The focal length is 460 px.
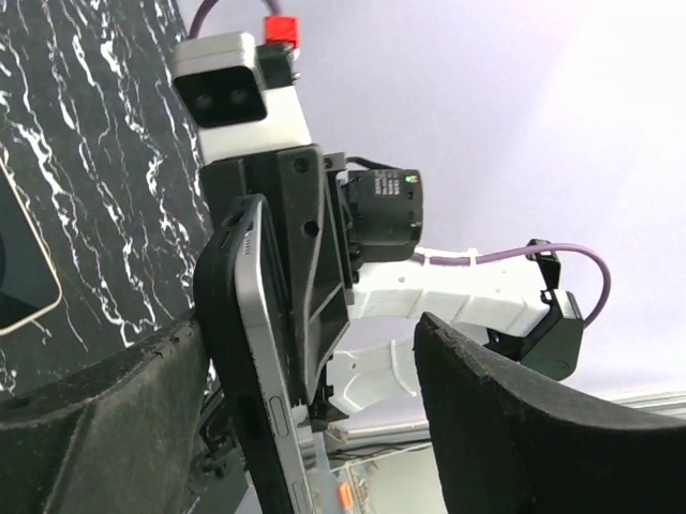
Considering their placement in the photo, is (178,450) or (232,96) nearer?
(178,450)

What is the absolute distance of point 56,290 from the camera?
0.362m

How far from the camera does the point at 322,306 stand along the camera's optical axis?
0.774 ft

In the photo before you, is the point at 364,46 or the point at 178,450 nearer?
the point at 178,450

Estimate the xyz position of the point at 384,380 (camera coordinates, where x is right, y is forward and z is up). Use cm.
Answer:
(4.6, 52.2, -13.9)

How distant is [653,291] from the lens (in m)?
0.765

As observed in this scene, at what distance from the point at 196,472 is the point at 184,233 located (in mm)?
285

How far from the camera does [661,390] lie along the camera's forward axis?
0.808 meters

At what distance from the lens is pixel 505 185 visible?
2.468 ft

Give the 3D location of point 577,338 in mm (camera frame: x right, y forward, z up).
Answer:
(204, 414, -72)

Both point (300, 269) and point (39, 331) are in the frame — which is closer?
point (300, 269)

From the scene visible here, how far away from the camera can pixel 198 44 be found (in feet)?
0.715

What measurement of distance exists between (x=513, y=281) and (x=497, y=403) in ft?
1.189

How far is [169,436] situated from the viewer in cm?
10.2

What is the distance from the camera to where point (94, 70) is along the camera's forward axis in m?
0.489

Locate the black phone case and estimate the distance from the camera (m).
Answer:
(218, 321), 0.132 m

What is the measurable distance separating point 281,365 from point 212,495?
0.455 meters
